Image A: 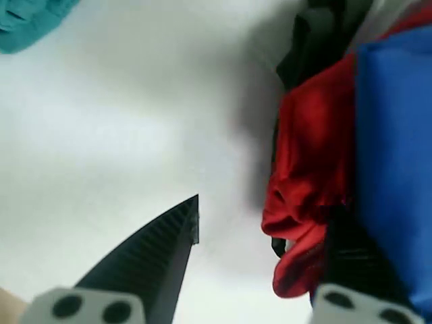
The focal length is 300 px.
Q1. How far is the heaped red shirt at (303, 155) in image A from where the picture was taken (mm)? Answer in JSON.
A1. {"result_mm": 116}

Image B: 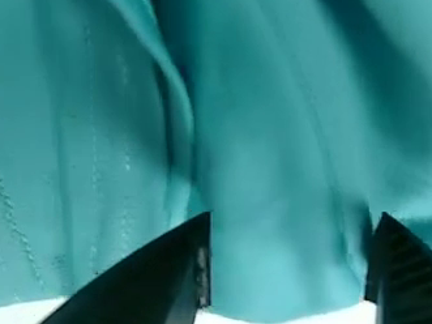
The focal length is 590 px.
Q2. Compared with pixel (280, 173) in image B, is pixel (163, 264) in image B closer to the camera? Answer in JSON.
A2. {"result": true}

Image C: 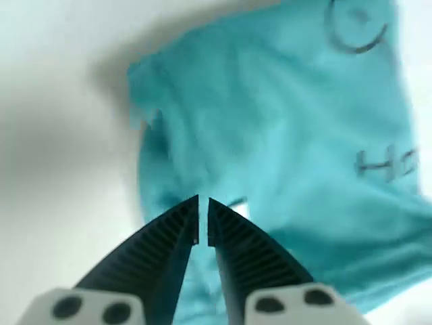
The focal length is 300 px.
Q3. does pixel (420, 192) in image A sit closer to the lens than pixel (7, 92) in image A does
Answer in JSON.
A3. {"result": true}

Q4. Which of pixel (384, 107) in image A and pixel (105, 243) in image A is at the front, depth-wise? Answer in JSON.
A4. {"result": "pixel (384, 107) in image A"}

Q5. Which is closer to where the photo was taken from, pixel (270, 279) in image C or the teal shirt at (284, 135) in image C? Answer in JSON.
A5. {"result": "pixel (270, 279) in image C"}

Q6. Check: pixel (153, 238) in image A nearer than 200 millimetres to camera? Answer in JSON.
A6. {"result": true}

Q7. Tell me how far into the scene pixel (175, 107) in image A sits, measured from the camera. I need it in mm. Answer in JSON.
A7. {"result_mm": 157}

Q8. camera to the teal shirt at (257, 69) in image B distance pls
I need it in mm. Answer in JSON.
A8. {"result_mm": 125}

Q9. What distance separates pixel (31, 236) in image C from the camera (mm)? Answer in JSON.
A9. {"result_mm": 152}

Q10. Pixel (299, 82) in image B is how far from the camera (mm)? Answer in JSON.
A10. {"result_mm": 126}

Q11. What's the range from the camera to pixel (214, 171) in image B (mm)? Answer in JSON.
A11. {"result_mm": 133}

